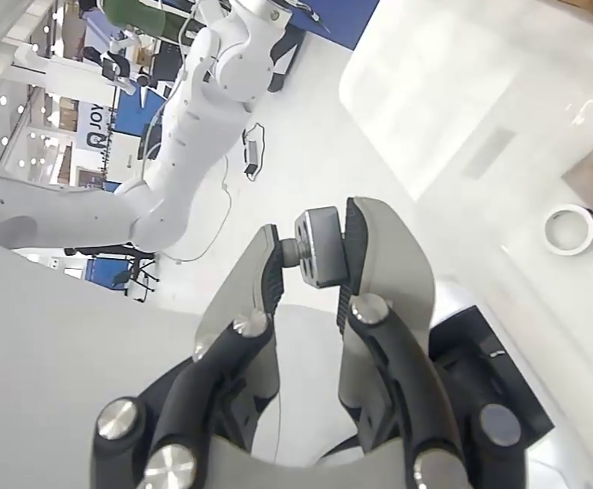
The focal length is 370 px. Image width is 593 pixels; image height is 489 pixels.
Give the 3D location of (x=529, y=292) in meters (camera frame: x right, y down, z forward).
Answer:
(0.240, 0.048, 0.372)

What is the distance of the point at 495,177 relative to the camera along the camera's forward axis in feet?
1.321

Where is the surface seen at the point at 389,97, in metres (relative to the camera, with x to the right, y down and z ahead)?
(0.151, -0.233, 0.563)

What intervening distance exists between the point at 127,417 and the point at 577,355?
1.295 feet

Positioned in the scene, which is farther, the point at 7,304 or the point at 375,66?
the point at 375,66

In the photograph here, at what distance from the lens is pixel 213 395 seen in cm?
7.5

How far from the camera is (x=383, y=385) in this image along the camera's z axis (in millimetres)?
81

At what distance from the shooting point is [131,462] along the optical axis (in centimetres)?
6.8

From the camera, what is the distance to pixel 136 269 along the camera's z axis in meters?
3.872

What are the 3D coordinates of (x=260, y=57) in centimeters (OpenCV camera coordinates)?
(-4.3, -24.2, 45.7)

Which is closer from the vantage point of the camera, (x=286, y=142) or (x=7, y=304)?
(x=7, y=304)

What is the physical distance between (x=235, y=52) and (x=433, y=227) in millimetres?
317

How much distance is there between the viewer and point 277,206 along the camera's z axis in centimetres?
224.0

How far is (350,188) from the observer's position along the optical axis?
1.701 meters

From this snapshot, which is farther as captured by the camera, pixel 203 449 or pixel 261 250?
pixel 261 250

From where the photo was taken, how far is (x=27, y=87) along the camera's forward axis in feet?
15.128

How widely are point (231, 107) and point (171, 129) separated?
3.69 inches

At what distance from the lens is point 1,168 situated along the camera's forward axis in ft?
1.396

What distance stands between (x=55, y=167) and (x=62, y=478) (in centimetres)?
569.2

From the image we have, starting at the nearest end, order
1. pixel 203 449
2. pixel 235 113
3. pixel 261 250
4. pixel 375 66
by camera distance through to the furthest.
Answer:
1. pixel 203 449
2. pixel 261 250
3. pixel 235 113
4. pixel 375 66

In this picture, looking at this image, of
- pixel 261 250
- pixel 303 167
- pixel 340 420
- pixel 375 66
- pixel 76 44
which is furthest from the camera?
pixel 76 44

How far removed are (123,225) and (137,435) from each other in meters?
0.546

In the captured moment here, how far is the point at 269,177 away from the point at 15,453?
2.206 metres
